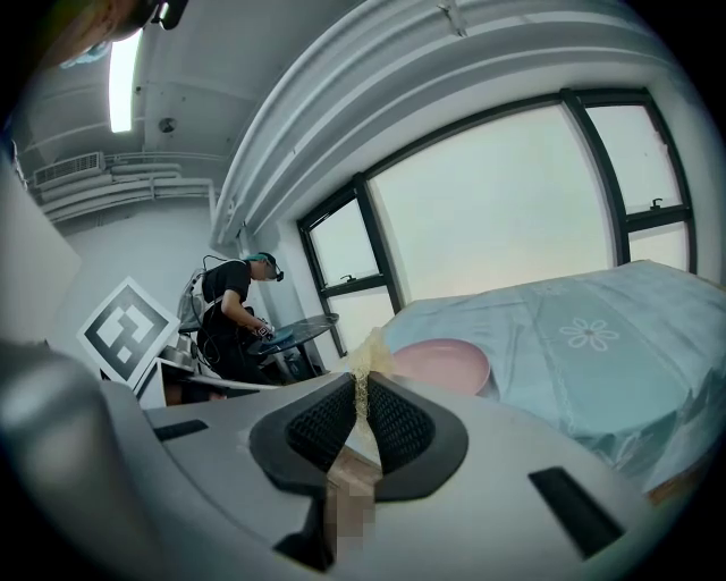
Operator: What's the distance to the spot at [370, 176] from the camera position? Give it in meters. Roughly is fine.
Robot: 1.2 meters
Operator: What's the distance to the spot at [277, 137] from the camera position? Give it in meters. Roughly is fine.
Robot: 0.8 meters
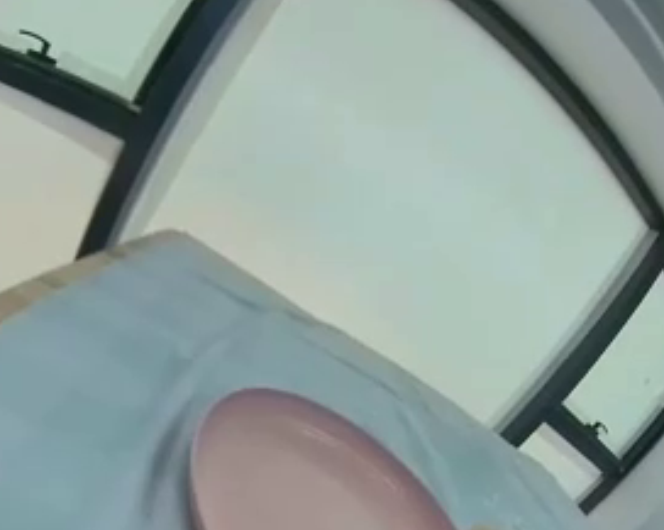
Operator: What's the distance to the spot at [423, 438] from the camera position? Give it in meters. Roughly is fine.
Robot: 0.5 meters
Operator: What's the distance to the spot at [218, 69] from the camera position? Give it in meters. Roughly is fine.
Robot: 1.0 meters
